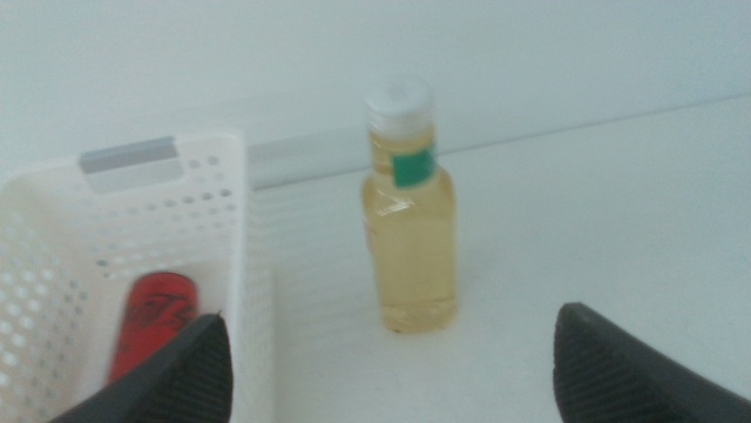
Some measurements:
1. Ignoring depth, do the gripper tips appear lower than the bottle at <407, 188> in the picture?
yes
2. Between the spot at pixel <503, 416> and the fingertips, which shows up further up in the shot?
the fingertips
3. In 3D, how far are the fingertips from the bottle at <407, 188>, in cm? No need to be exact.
20 centimeters
